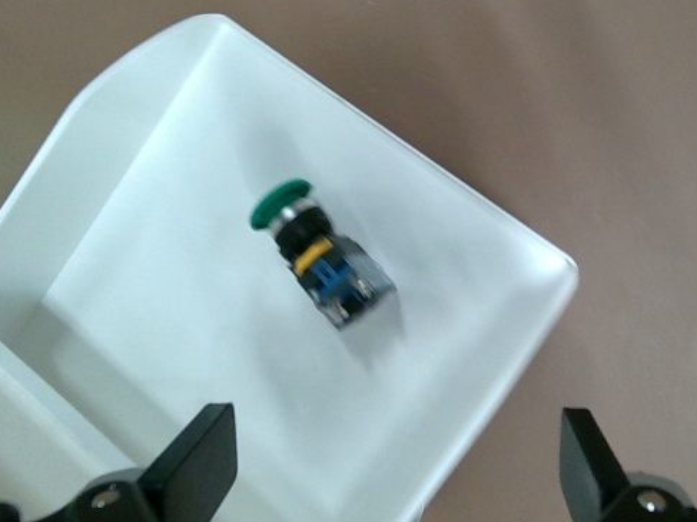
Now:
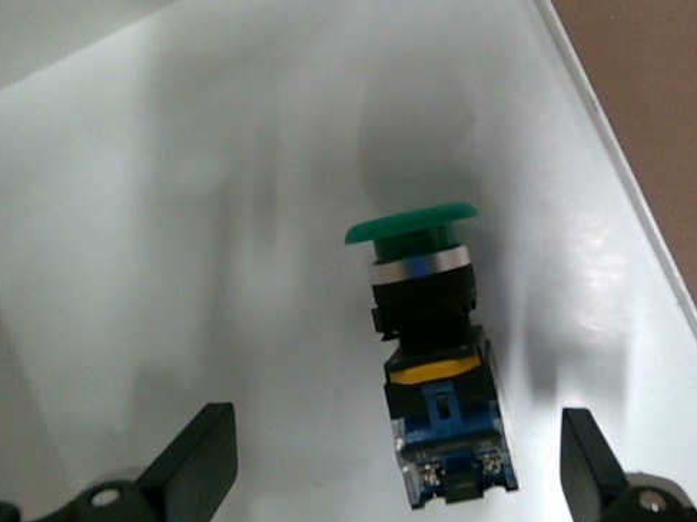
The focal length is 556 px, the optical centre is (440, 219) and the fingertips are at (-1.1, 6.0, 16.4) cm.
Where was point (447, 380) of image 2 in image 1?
[320, 258]
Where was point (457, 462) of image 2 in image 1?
[347, 297]
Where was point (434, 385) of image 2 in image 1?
[315, 264]
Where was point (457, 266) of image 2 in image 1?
[308, 208]
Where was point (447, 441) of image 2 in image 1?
[336, 288]
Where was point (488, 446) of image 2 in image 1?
[355, 280]
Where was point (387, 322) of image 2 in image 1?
[287, 252]
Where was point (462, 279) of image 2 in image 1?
[313, 213]
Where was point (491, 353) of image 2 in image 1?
[348, 242]
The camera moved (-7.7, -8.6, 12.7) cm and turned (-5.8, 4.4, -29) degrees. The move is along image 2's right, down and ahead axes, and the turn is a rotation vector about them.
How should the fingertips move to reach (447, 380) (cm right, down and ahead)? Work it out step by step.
In image 1: (320, 258)
Lens distortion: small
Corrected for the turn = (320, 258) rotated by (5.8, -4.4, 29) degrees = (286, 129)
Parallax in y = 129 - 380 = -251 px
Pixels from centre = 129 - 219 = -90 px
Depth = (focal length * move down - pixels from centre * move ahead) / parallax = (556 * (-8.6) - (-90) * 12.7) / (-251) = (-4781.6 - (-1143)) / (-251) = -3638.6 / (-251) = 14.5 cm
Right of the camera = (x - centre x) * depth / focal length = (447 - 440) * 14.5 / 556 = 0.2 cm
Down from the camera = (y - centre y) * depth / focal length = (380 - 219) * 14.5 / 556 = 4.2 cm
Offset = (right, down, depth) - fingertips = (0.2, 4.2, 14.5) - (-1.1, 6.0, 16.4) = (1.3, -1.8, -1.9) cm
Between the fingers? no
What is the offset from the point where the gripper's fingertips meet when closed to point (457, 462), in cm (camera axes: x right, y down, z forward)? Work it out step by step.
In image 1: (347, 297)
Lens distortion: small
Corrected for the turn = (347, 297) rotated by (5.8, -4.4, 29) degrees = (292, 177)
Parallax in y = 177 - 462 = -285 px
Pixels from centre = 177 - 219 = -42 px
Depth = (focal length * move down - pixels from centre * move ahead) / parallax = (556 * (-8.6) - (-42) * 12.7) / (-285) = (-4781.6 - (-533.4)) / (-285) = -4248.2 / (-285) = 14.9 cm
Right of the camera = (x - centre x) * depth / focal length = (457 - 440) * 14.9 / 556 = 0.5 cm
Down from the camera = (y - centre y) * depth / focal length = (462 - 219) * 14.9 / 556 = 6.5 cm
Offset = (right, down, depth) - fingertips = (0.5, 6.5, 14.9) - (-1.1, 6.0, 16.4) = (1.6, 0.5, -1.5) cm
Between the fingers? yes
